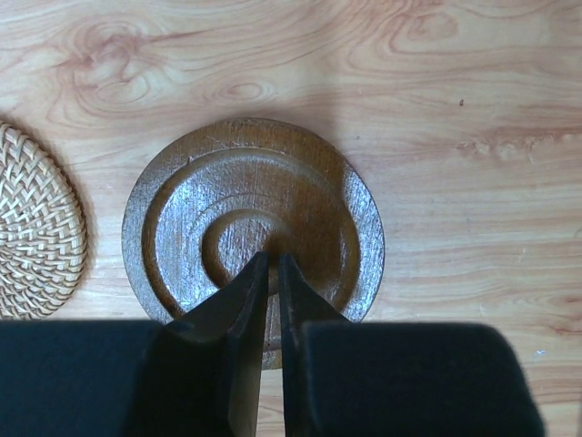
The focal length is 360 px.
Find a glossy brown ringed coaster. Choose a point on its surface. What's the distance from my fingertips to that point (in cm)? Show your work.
Where the fingertips would meet: pixel (272, 262), depth ≈ 14.9 cm
Glossy brown ringed coaster: pixel (243, 187), depth ≈ 14.1 cm
Forward = object depth - fingertip depth = 14.1 - 14.9 = -0.8 cm
Right of the fingertips ≈ -1.2 cm
Down from the fingertips ≈ -3.1 cm
Straight-line distance = sqrt(forward^2 + right^2 + down^2) = sqrt((-0.8)^2 + (-1.2)^2 + (-3.1)^2) = 3.4 cm
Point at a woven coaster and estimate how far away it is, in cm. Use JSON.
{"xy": [41, 218], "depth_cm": 15.3}
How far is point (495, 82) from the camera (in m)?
0.13
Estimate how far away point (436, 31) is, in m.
0.13
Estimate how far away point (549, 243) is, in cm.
14.8
